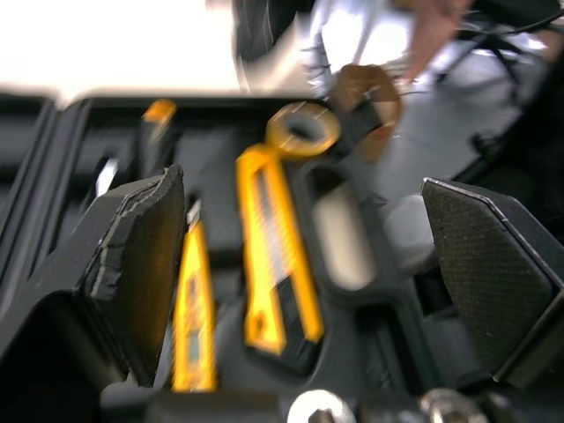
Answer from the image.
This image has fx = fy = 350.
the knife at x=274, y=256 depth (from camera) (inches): 8
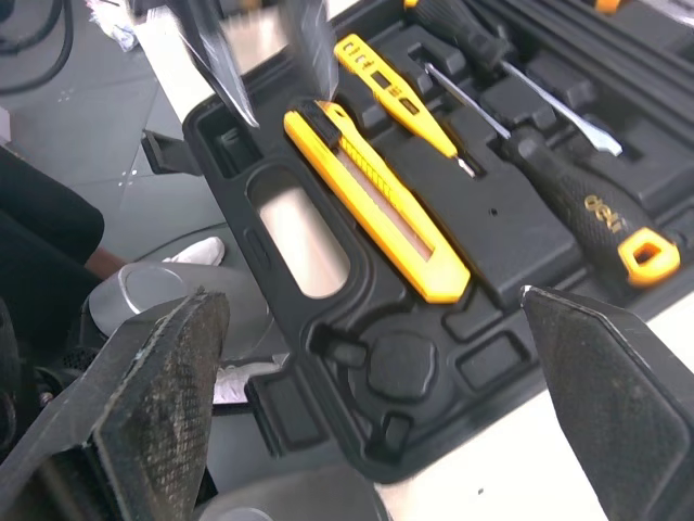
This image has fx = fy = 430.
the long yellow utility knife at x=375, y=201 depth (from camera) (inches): 8
